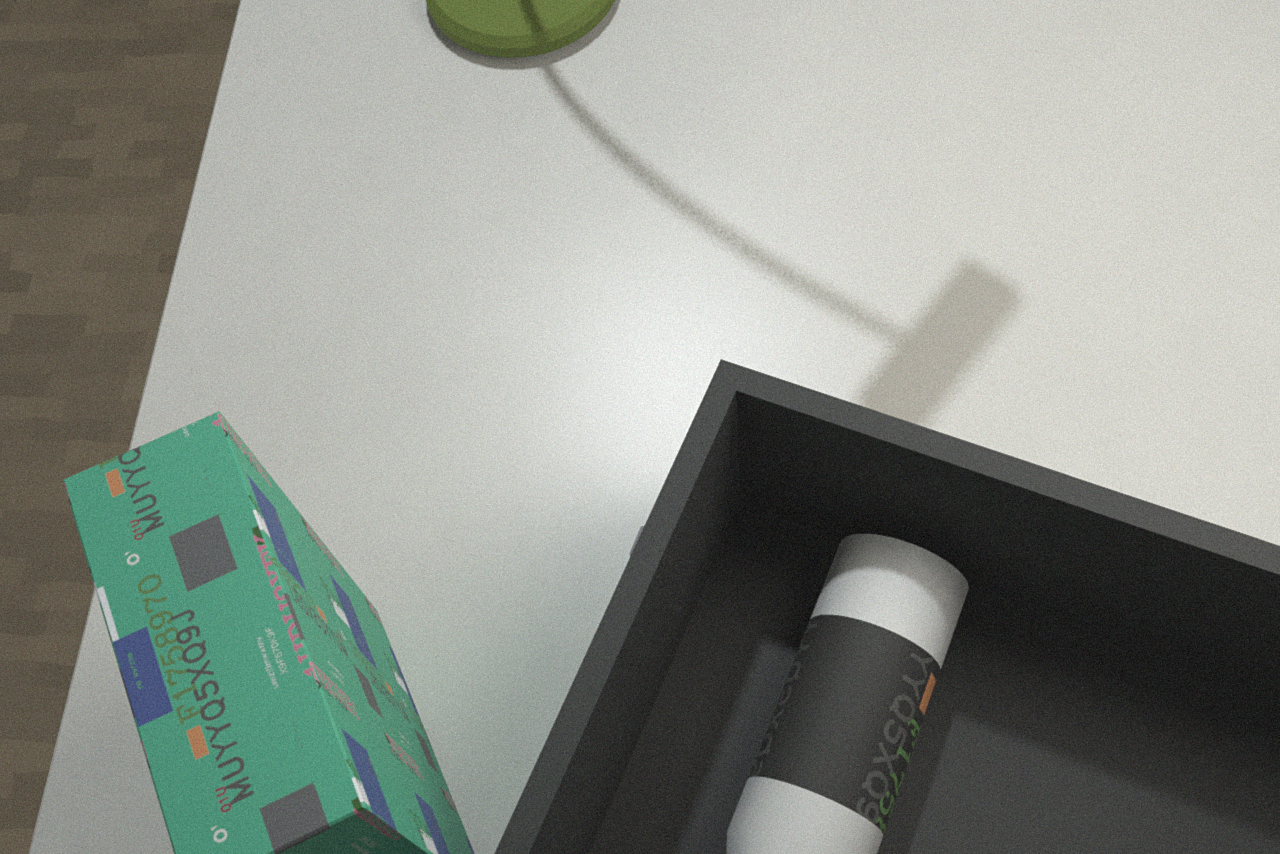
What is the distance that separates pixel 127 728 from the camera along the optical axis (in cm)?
64.1

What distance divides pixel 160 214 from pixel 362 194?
1051 millimetres

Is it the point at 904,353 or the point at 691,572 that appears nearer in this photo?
the point at 691,572

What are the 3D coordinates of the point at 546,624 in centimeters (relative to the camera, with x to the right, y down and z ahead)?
(-4.5, 9.4, 64.7)

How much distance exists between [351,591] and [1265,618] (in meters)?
0.38

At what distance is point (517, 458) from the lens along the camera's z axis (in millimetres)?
688

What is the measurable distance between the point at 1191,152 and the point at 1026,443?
203 millimetres

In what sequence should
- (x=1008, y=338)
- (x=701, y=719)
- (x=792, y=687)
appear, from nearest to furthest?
(x=792, y=687) → (x=701, y=719) → (x=1008, y=338)

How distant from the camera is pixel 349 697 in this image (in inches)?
18.20

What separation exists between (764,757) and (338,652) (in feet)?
0.61

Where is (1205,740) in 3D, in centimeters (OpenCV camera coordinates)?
(24.8, 13.8, 59.5)

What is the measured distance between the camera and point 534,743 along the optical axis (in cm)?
62.2

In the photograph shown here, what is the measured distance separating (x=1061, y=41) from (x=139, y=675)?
0.61 meters

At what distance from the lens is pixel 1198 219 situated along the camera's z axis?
71.7cm

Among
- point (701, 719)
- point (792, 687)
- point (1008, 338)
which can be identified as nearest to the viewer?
point (792, 687)

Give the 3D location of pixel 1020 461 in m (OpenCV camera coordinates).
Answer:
(0.150, 0.014, 0.535)

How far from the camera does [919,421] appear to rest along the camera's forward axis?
0.68 metres

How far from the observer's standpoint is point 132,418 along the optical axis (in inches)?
62.27

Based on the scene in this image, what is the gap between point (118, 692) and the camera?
65.0 centimetres

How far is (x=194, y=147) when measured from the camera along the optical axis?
1.75m

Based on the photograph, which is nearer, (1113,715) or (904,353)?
(1113,715)

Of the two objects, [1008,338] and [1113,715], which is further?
[1008,338]

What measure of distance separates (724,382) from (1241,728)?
277 millimetres
